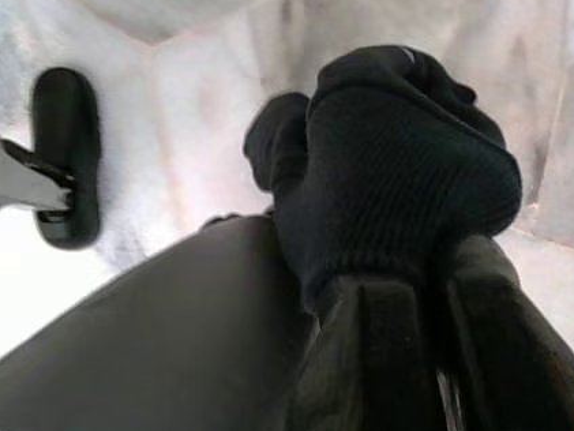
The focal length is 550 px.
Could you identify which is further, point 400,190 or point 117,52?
point 117,52

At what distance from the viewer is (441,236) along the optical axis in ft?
0.28

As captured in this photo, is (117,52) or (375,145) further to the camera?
(117,52)

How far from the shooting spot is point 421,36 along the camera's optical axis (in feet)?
1.92

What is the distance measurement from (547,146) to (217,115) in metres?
0.37

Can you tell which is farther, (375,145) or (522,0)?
(522,0)

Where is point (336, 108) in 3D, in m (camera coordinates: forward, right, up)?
(0.114, 0.010, 0.022)

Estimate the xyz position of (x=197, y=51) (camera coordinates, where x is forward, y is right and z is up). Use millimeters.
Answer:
(587, -93, 171)

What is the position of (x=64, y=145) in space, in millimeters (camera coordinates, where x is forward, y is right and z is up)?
(589, -228, 72)

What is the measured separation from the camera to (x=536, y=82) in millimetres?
590

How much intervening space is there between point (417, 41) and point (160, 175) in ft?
1.02

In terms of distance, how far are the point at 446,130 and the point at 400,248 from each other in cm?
3.5

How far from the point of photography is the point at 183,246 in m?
0.16

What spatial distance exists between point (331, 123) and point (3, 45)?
0.59 metres

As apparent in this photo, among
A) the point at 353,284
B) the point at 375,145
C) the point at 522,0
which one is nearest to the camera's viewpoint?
the point at 353,284

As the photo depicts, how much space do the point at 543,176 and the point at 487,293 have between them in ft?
1.99

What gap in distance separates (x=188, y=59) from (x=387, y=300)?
562mm

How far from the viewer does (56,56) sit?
0.59 meters

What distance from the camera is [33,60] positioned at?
59.3cm

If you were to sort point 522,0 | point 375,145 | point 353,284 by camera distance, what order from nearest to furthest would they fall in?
point 353,284, point 375,145, point 522,0

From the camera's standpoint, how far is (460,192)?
9.2 centimetres

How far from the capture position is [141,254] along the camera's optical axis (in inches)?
24.83

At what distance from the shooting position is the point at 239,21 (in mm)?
581
